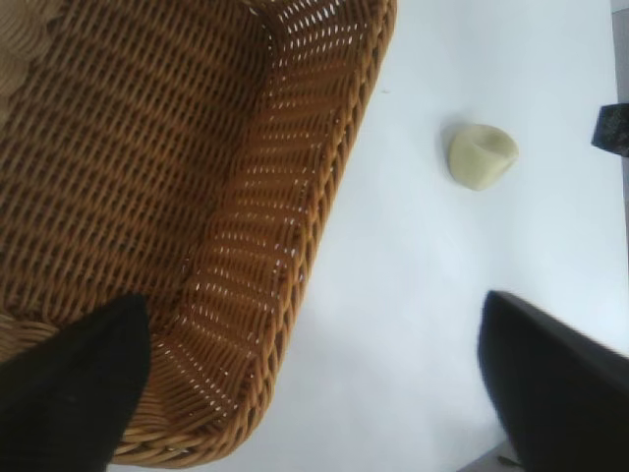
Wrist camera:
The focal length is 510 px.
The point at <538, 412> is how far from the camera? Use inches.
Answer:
3.8 in.
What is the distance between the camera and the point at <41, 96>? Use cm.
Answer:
26.3 cm.
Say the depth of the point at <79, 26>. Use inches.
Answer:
10.5 in.
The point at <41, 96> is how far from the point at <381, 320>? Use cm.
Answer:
28.2 cm.
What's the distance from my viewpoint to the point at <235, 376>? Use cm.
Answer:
25.1 cm.
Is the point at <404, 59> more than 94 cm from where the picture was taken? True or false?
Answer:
False.
